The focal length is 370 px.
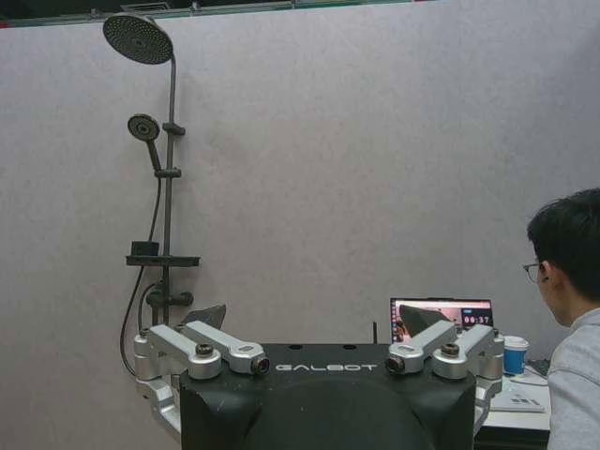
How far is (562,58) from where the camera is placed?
142.4 centimetres

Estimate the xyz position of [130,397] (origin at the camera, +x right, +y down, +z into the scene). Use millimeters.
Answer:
(-711, 733, 1566)

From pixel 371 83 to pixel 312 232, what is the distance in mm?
662

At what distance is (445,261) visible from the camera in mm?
1447

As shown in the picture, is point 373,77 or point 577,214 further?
point 373,77

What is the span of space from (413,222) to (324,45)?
2.725 feet

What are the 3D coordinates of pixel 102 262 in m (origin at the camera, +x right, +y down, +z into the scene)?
(-0.861, 0.158, 1.627)

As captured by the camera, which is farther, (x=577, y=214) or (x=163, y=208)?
(x=163, y=208)

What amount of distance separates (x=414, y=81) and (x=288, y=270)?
3.054 feet

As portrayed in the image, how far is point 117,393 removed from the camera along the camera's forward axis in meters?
1.587

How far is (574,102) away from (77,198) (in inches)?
83.21

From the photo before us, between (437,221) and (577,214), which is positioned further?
(437,221)

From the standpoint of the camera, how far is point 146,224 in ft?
5.282

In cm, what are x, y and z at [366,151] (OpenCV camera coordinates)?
(28.5, -31.1, 150.4)

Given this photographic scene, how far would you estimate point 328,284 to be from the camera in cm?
149.9

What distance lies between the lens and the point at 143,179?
5.319 ft

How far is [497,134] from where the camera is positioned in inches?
56.81

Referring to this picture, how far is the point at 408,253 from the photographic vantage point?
1466mm

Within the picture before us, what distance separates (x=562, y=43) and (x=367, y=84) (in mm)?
761

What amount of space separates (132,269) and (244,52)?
1.068 m

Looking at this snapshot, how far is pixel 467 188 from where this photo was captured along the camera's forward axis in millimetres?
1448
